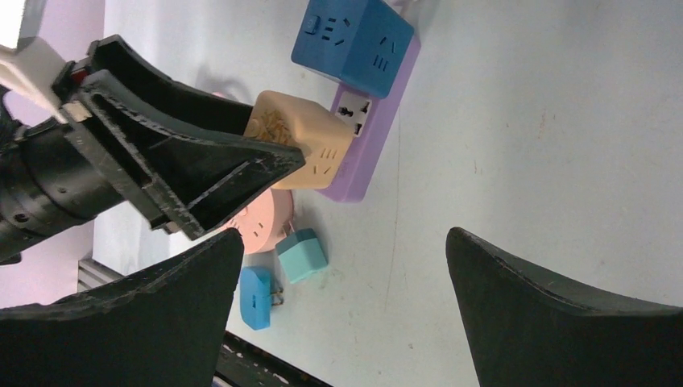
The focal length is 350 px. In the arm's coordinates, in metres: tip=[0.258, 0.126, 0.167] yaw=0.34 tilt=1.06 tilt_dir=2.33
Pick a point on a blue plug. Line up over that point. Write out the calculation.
Blue plug: pixel (354, 36)
Where the gripper would land: (463, 221)
Offset right in the image ≈ -0.039 m
Offset up in the image ≈ 0.125 m
Image right, in the arm's axes = (cos(yaw), sin(yaw)) = (cos(0.34), sin(0.34)) = (0.943, 0.333)
Image up, in the arm's axes = (-sin(yaw), cos(yaw)) = (-0.333, 0.943)
Move = offset right × image right + offset up × image up = -0.039 × (0.943, 0.333) + 0.125 × (-0.333, 0.943) = (-0.078, 0.105) m
Goal = tip + move = (0.258, 0.126) + (-0.078, 0.105) = (0.180, 0.231) m
Distance to move = √((-0.078)² + 0.105²) = 0.131 m
Lined up before the move (within 0.02 m)? 0.131 ≥ 0.02, so no
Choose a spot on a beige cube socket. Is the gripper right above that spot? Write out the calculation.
Beige cube socket: pixel (290, 121)
Where the gripper would land: (463, 221)
Offset right in the image ≈ -0.075 m
Offset up in the image ≈ 0.069 m
Image right, in the arm's axes = (cos(yaw), sin(yaw)) = (cos(0.34), sin(0.34)) = (0.943, 0.333)
Image up, in the arm's axes = (-sin(yaw), cos(yaw)) = (-0.333, 0.943)
Move = offset right × image right + offset up × image up = -0.075 × (0.943, 0.333) + 0.069 × (-0.333, 0.943) = (-0.094, 0.040) m
Goal = tip + move = (0.258, 0.126) + (-0.094, 0.040) = (0.164, 0.166) m
Distance to move = √((-0.094)² + 0.040²) = 0.102 m
Lined up (within 0.02 m)? 0.102 ≥ 0.02, so no
